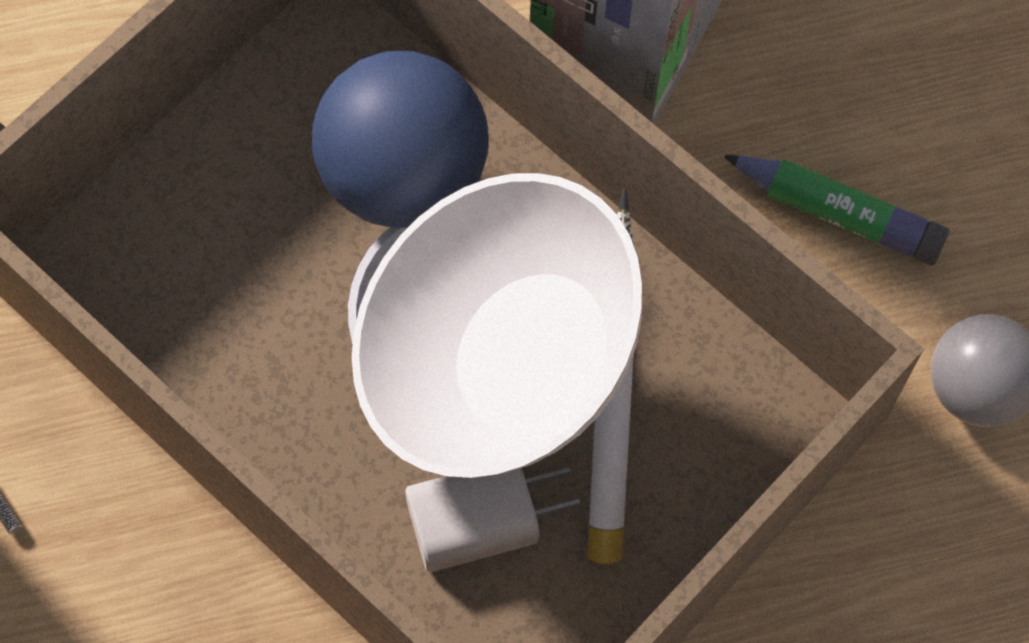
Distance, the ball at <399, 137> to the spot at <117, 51>?
[A] 11.2cm
[B] 2.9cm
[C] 5.7cm
Answer:
[A] 11.2cm
Estimate the real-world distance between the plug at <477, 516> and the marker at <846, 206>.
[A] 19.4cm
[B] 37.8cm
[C] 73.7cm
Answer:
[A] 19.4cm
Can you estimate how far the spot at <783, 488> is from the spot at <463, 127>?
[A] 17.8cm
[B] 8.4cm
Answer:
[A] 17.8cm
What's the range from the camera to the plug at <477, 516>?
[A] 83.1cm
[B] 55.9cm
[C] 123.5cm
Answer:
[A] 83.1cm
The ball at <399, 137>: less than 50cm from camera?
[A] No
[B] Yes
Answer:
[A] No
